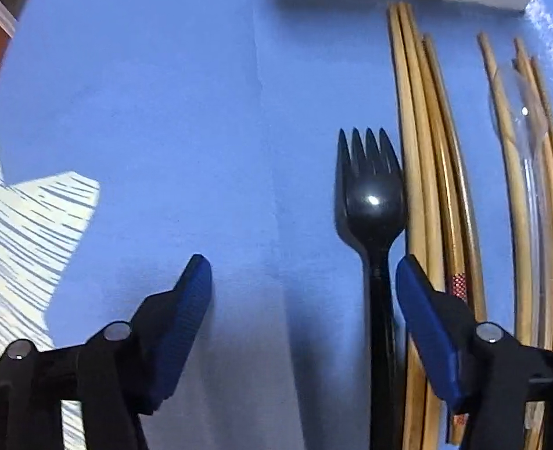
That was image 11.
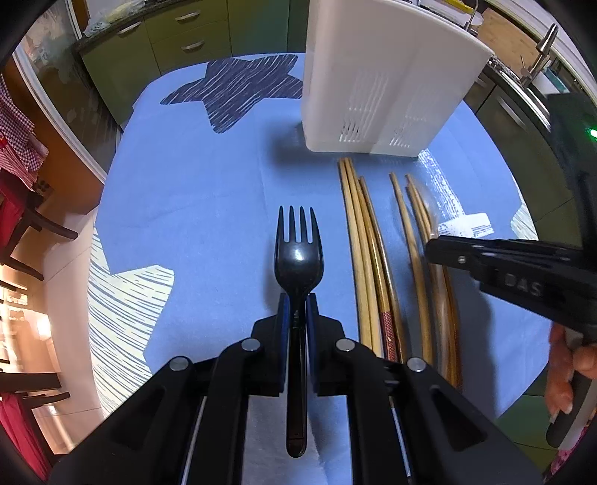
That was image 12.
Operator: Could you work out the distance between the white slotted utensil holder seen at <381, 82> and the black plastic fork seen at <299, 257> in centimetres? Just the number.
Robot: 14.2
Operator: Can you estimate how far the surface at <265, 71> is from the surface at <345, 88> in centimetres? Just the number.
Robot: 20.9
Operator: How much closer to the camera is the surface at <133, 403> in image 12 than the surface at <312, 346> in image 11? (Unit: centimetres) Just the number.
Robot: 11.9
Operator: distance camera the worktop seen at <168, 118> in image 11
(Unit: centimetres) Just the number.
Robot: 18.3
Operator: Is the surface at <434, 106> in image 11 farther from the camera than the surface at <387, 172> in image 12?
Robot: no
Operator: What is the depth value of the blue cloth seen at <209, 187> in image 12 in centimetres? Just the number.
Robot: 19.6
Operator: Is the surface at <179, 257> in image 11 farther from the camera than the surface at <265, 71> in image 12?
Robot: no
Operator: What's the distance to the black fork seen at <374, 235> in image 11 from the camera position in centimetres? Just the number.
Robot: 15.3
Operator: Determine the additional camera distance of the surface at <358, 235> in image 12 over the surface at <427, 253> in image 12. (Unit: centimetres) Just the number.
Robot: 3.0
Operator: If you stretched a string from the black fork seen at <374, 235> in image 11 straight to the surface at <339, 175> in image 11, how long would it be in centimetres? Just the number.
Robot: 3.7
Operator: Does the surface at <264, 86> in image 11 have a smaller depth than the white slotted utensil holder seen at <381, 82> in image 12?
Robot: no
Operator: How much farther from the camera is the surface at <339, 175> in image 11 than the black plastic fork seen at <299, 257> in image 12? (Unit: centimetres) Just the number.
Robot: 4.9
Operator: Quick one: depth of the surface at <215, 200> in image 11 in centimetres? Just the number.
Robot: 17.5
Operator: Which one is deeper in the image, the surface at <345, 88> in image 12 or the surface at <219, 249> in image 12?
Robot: surface at <219, 249> in image 12
